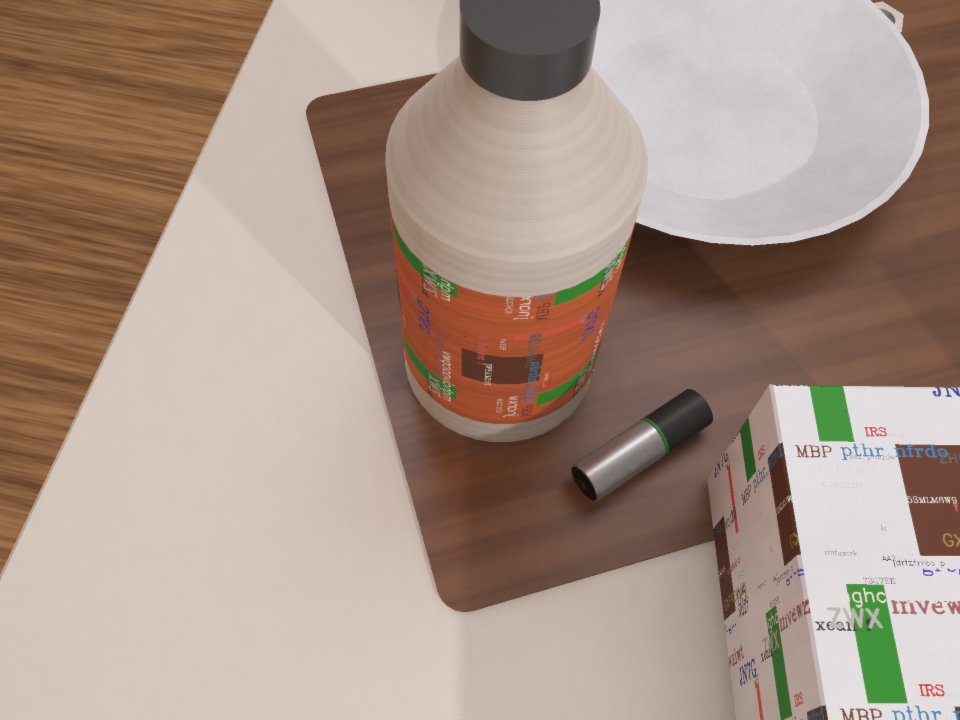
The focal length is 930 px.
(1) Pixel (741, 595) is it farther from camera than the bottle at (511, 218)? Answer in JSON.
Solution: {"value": true}
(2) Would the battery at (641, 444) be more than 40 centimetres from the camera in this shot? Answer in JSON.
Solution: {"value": false}
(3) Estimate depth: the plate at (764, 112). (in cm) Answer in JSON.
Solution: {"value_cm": 38.7}
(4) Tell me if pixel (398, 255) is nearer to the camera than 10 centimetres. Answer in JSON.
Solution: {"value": false}
